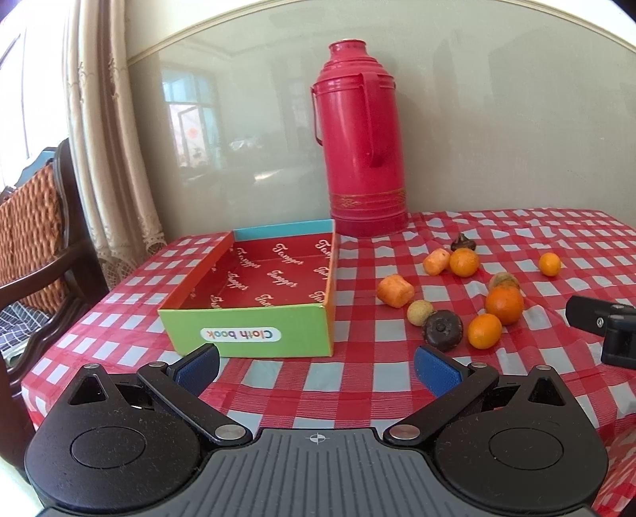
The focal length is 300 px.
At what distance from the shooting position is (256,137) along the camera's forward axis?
0.605 m

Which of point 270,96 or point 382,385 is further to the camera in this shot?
point 270,96

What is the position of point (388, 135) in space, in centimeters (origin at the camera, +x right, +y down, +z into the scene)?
(11.6, -23.0, 44.0)

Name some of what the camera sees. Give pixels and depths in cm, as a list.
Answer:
- tall red flask (360,139): 43.8 cm
- dark round fruit (442,329): 23.8 cm
- box (254,278): 41.8 cm

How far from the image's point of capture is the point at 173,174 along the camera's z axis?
66.8cm

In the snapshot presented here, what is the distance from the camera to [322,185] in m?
0.633

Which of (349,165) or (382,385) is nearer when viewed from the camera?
(382,385)

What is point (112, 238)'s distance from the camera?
1.947ft

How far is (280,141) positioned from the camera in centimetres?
60.3

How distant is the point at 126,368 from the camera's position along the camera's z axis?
0.265m

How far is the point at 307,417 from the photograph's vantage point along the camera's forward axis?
0.665ft

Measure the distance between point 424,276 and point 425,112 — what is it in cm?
39.0

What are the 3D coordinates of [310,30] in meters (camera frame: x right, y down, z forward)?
(-0.015, -0.524, 0.477)

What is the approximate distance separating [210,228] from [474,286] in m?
0.619

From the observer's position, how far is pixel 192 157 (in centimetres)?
64.2

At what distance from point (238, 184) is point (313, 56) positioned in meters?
0.343

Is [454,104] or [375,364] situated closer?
[375,364]

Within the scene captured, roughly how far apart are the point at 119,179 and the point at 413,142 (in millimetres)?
694
